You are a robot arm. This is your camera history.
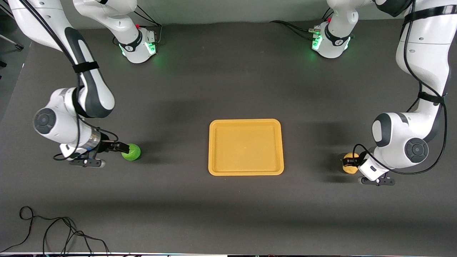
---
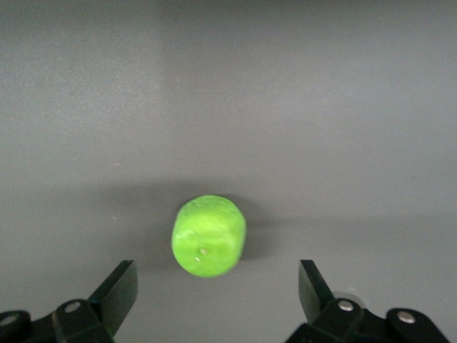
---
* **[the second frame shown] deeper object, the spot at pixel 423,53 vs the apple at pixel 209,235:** The spot at pixel 423,53.
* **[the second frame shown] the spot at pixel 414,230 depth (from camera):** 0.30 m.
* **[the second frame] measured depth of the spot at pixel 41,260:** 0.32 m.
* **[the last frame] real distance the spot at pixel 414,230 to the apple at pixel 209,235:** 0.23 m.
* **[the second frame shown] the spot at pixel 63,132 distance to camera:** 0.30 m.
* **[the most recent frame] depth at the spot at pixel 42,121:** 0.30 m.
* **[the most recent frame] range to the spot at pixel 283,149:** 0.29 m.
